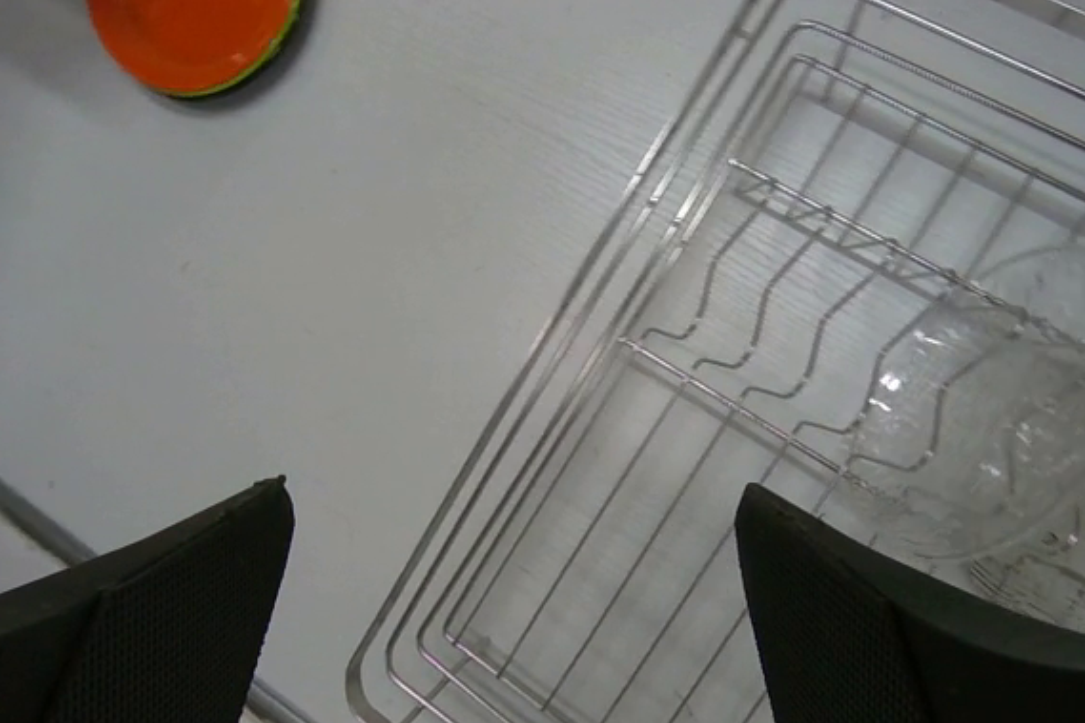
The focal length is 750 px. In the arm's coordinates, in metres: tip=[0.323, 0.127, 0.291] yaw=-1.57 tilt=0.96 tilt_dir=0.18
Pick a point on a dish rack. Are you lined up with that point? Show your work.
Dish rack: at (900, 119)
Where the gripper would land if lowered vertically: (656, 470)
Gap right in the picture ≈ 0.128 m
Gap up in the picture ≈ 0.186 m
Picture right, in the arm's axes = (cos(yaw), sin(yaw)) = (cos(-1.57), sin(-1.57)) = (0.001, -1.000)
Picture up, in the arm's axes = (-sin(yaw), cos(yaw)) = (1.000, 0.001)
Move = gap right × picture right + gap up × picture up = 0.128 × (0.001, -1.000) + 0.186 × (1.000, 0.001) = (0.186, -0.128) m
New position = tip + move = (0.323, 0.127) + (0.186, -0.128) = (0.509, -0.001) m
Distance to move = √(0.186² + (-0.128)²) = 0.226 m
Lined up (within 0.02 m)? 0.226 ≥ 0.02, so no
